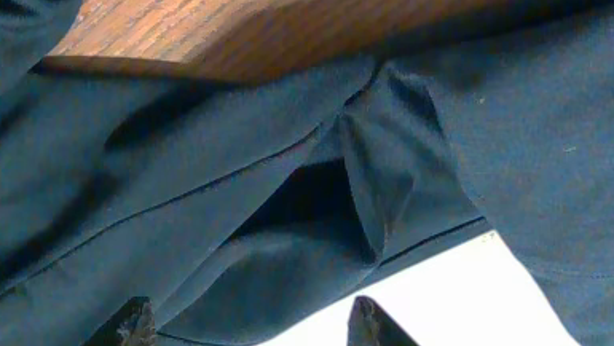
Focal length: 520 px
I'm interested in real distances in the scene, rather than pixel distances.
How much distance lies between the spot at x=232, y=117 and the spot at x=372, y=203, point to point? 5.6 cm
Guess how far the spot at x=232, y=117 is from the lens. 16.9 cm
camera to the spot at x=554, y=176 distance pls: 17.1 cm
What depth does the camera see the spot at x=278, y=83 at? 16.9 cm
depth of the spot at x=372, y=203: 18.0 cm
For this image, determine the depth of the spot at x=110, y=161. 17.5 cm
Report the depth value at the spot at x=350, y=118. 17.3 cm
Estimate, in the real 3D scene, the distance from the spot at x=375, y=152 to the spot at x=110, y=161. 9.1 cm
